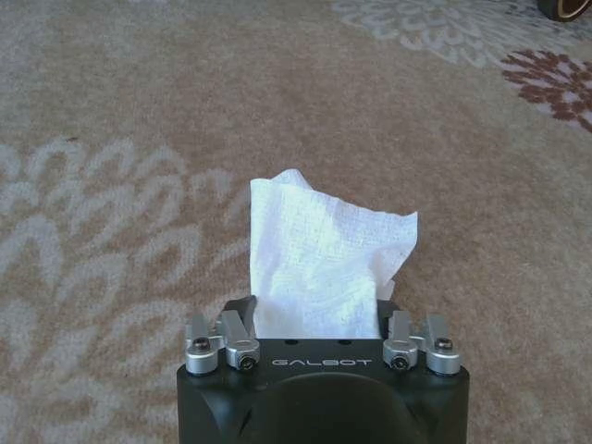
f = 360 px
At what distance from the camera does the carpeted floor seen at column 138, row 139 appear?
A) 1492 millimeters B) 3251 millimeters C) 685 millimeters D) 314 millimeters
D

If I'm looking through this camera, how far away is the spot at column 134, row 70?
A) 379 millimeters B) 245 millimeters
A

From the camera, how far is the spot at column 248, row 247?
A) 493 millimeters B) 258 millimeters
B

